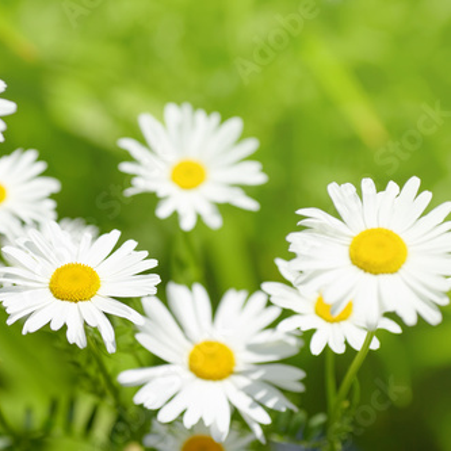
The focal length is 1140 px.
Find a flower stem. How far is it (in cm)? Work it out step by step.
Location: (346, 389)
Endpoints: (329, 444), (369, 331)
Span in the image = √((369 − 329)² + (444 − 331)²) = 120 px
Physical span ≈ 3.4 cm
Distance = focal length × physical span / span in the image = 1140 × 3.4 / 120 = 32.3 cm
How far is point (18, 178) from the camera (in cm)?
37.3
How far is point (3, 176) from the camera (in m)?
0.37
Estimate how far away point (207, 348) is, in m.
0.33
